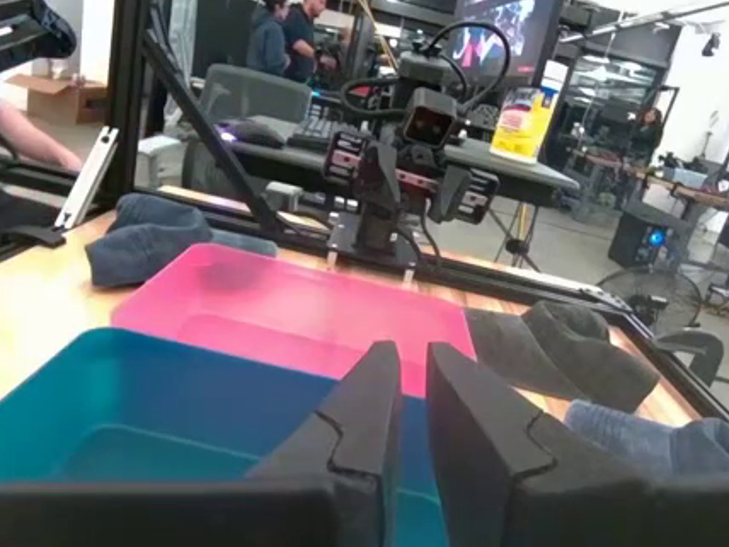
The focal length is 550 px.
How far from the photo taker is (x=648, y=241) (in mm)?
4189

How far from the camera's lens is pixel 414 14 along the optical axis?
4.56 meters

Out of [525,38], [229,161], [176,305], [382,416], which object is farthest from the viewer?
[525,38]

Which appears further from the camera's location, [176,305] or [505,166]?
[505,166]

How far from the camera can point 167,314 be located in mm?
465

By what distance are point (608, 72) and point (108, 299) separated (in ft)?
17.29

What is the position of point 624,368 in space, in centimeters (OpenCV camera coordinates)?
(26.7, 9.8, 56.4)

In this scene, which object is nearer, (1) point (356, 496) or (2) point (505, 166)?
(1) point (356, 496)

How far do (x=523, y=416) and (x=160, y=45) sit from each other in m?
0.77

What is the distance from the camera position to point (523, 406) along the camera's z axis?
76mm

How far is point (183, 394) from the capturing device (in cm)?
36.0

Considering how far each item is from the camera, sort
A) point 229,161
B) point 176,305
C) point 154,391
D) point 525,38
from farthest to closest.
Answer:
1. point 525,38
2. point 229,161
3. point 176,305
4. point 154,391

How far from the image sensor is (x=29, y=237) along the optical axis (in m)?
0.61

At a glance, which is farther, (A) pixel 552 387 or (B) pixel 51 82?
(B) pixel 51 82

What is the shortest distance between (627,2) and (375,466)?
218.43 inches

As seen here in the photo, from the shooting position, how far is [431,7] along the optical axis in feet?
14.83

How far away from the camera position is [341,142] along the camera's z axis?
56.3cm

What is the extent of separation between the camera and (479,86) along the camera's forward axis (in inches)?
49.83

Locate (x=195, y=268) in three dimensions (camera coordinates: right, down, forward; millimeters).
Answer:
(-161, -5, 523)

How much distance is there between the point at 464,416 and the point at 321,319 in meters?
0.49

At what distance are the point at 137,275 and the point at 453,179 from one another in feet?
1.09

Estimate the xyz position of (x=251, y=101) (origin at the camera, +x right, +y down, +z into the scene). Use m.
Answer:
(-0.474, -0.719, 2.297)

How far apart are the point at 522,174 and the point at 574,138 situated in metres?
4.31
